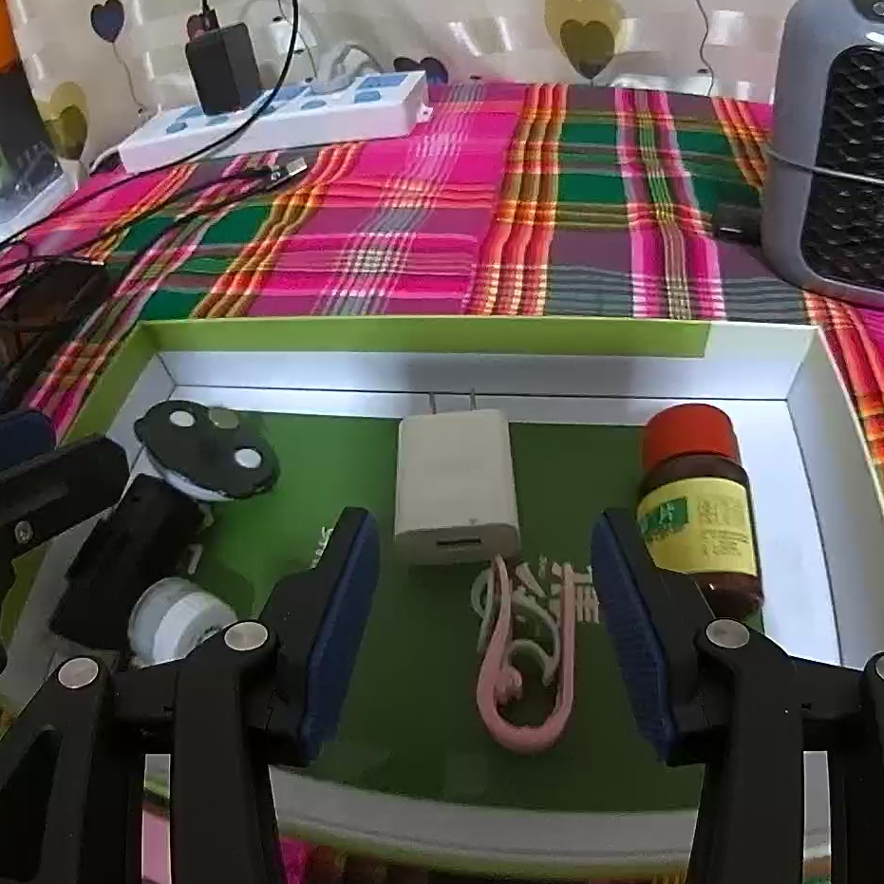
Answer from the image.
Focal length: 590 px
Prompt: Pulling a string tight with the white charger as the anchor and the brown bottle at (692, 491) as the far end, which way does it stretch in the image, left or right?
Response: right

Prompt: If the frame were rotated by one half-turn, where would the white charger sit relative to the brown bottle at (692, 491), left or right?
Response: right

